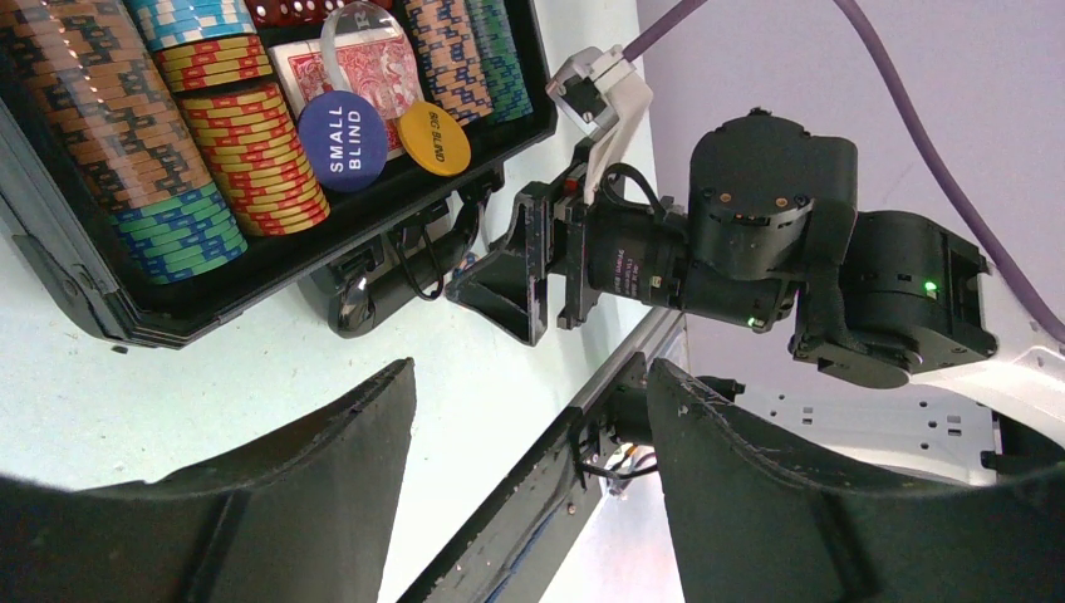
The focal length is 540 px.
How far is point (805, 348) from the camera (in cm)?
27.2
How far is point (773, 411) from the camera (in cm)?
50.1
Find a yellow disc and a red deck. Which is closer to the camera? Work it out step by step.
Yellow disc: at (432, 140), depth ≈ 30.8 cm
Red deck: at (302, 73), depth ≈ 24.9 cm
Depths: 24.9 < 30.8
Answer: red deck
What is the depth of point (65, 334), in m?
0.197
